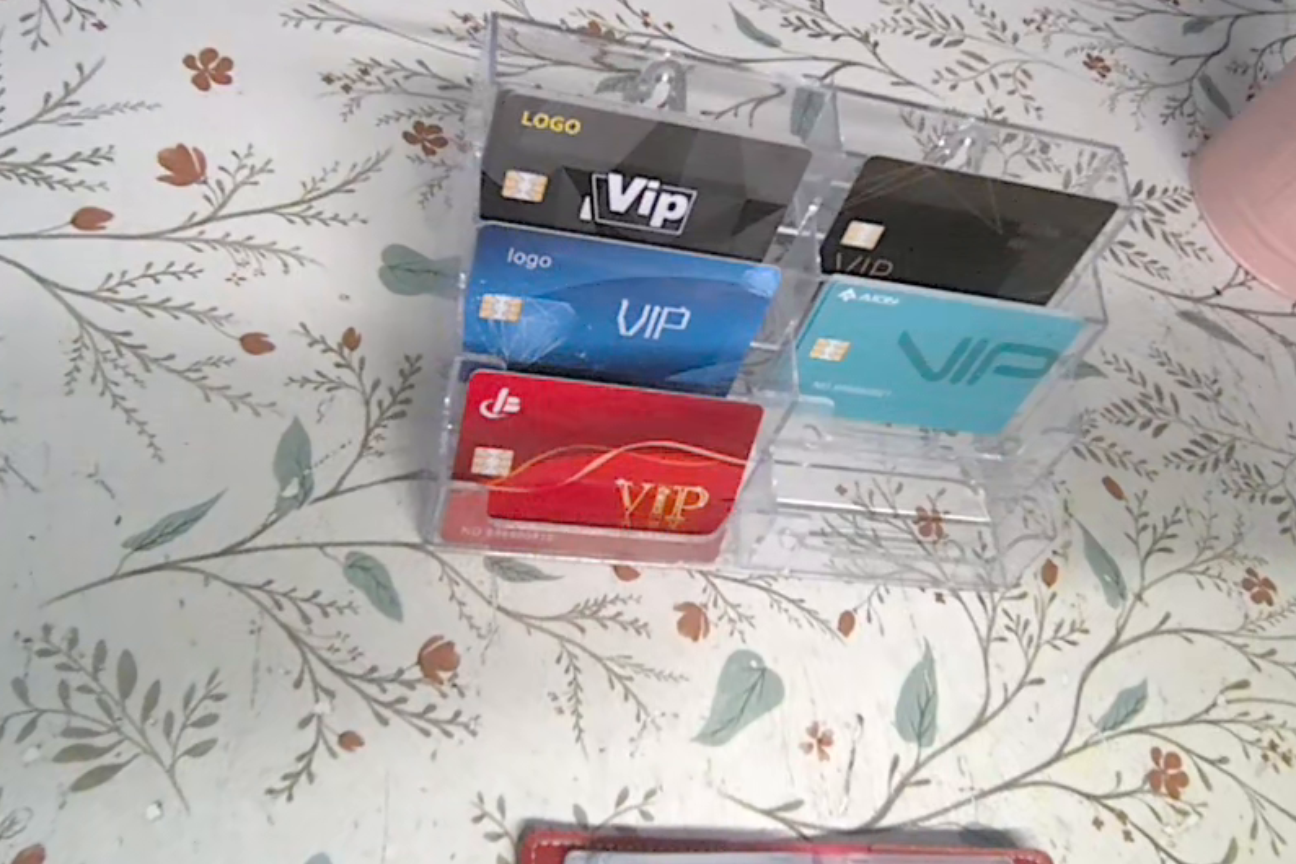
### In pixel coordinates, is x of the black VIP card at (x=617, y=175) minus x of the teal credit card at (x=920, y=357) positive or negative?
negative

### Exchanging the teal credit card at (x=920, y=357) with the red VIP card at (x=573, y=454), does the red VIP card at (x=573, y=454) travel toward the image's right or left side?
right

